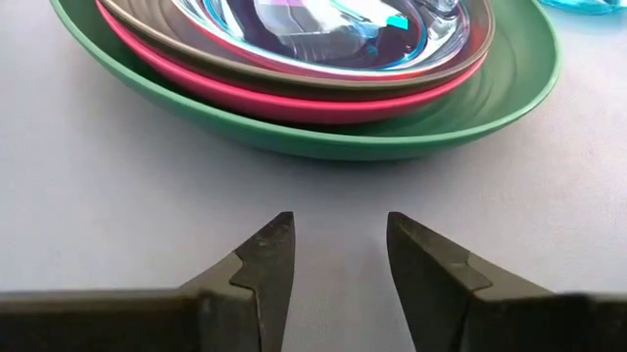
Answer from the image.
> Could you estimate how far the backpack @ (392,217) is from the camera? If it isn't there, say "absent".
absent
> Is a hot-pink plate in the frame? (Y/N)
Y.
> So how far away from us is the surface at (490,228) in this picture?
Around 133 mm.
